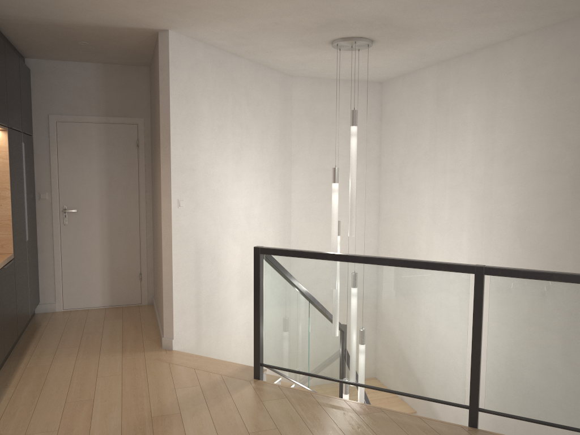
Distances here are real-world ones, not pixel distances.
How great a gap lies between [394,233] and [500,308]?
10.9 feet

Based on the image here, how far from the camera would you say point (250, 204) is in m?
5.39

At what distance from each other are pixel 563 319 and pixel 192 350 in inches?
121

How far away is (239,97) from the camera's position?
510cm

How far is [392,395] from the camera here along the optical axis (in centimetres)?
633

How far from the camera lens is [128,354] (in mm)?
4243

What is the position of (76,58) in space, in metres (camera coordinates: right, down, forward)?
(-2.20, -1.64, 5.18)

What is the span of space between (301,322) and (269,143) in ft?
8.72

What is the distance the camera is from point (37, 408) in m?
3.29

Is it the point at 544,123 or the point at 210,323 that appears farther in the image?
the point at 210,323

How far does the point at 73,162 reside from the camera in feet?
17.8

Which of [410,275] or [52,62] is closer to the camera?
[410,275]

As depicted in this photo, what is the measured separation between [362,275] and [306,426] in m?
1.01

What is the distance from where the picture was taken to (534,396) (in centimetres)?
292

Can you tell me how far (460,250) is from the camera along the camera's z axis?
5.06 m

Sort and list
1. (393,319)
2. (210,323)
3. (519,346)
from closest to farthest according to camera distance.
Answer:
1. (519,346)
2. (393,319)
3. (210,323)

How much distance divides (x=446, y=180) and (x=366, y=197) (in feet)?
4.83

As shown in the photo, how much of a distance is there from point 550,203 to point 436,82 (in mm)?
1995

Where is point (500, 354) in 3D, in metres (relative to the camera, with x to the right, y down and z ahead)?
(1.26, 0.81, 2.99)

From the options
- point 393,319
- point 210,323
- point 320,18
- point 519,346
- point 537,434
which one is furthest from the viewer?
point 210,323

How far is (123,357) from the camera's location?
418 cm

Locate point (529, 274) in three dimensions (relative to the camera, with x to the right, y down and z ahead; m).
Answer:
(1.37, 0.32, 2.86)

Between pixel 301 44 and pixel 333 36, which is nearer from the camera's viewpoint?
pixel 333 36
